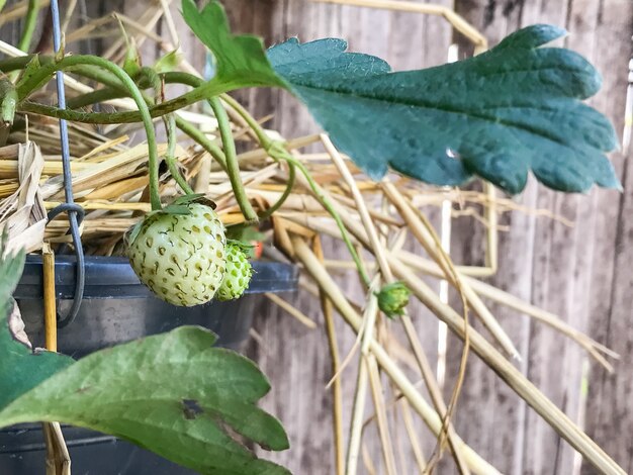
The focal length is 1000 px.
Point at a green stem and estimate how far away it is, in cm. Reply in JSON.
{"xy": [133, 115], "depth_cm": 24.5}
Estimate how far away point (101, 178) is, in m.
0.31
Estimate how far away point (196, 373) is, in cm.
20.6
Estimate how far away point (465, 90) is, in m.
0.21
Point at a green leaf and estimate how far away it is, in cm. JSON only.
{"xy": [459, 113], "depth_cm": 20.8}
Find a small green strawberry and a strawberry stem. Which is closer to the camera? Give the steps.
Small green strawberry: at (180, 253), depth ≈ 23.3 cm
Strawberry stem: at (233, 161), depth ≈ 27.7 cm
Depths: 23.3 < 27.7
Closer to the camera: small green strawberry
